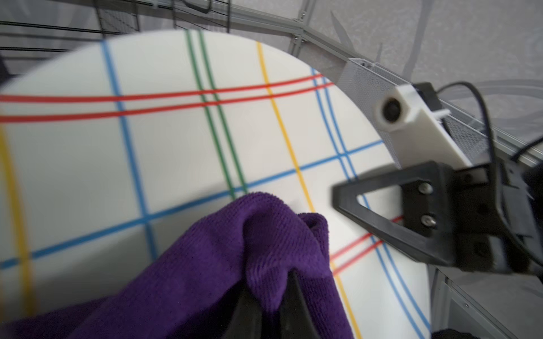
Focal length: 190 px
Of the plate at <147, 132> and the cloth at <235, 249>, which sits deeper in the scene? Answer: the plate
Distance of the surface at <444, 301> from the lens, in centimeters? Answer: 53.2 cm
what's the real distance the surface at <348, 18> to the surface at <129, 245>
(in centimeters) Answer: 72.0 cm
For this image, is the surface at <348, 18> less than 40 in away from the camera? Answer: yes
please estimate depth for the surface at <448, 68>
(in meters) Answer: 0.454 m
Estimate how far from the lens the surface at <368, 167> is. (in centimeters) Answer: 14.9 cm
